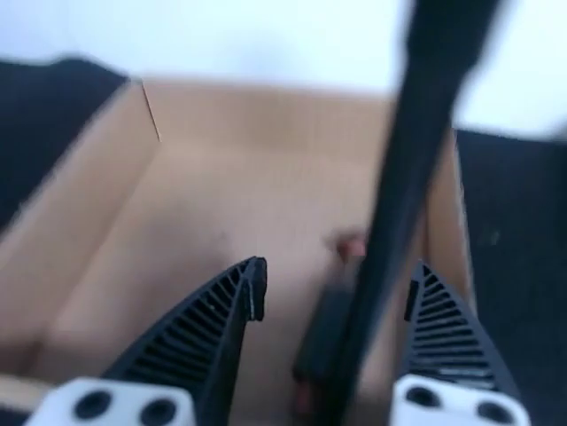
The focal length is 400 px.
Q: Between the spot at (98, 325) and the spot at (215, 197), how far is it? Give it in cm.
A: 8.3
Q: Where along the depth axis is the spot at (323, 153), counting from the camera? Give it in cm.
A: 22.6
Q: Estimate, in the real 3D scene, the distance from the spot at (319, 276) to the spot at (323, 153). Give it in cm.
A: 7.5
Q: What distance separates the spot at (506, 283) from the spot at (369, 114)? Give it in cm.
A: 10.1
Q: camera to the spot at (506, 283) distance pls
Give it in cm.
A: 18.0
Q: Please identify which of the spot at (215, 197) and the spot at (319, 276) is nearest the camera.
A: spot at (319, 276)
